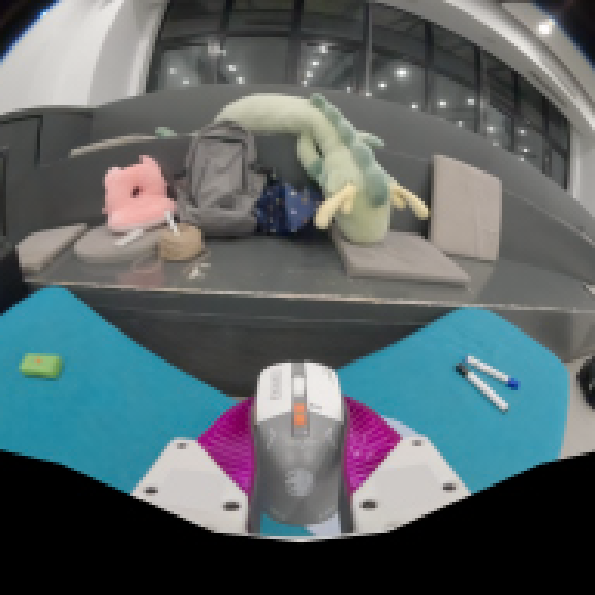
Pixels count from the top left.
Q1. Of the spot at <249, 215> and the turquoise table near <141, 348>, which sits deeper in the scene?
A1. the spot at <249, 215>

Q2. How far away does the small white marker near <484, 388> sit from the point where this was shot, in millimeters? A rough figure will do. Say it as you would aloud.
A2. three hundred seventy-seven millimetres

Q3. More than 900 millimetres between the camera and the spot at <159, 370>?
A3. no

Q4. From the camera's point of view, which is nearer: the spot at <131, 119> or the spot at <447, 181>?
A4. the spot at <447, 181>

Q5. Quick sanity check: the spot at <478, 206> more than 2000 millimetres out from the camera?
A5. no

Q6. What's the distance between the turquoise table near <141, 348> and the small white marker near <484, 388>, in millimeters? A rough figure will do. Say it as you would aloud.
A6. six hundred twenty-one millimetres

Q7. depth of the spot at <373, 94> relative to the spot at <134, 184>, how much more
Report lengths in millimeters. A rough figure will do. Say it as you would aloud.
A7. one thousand forty-six millimetres

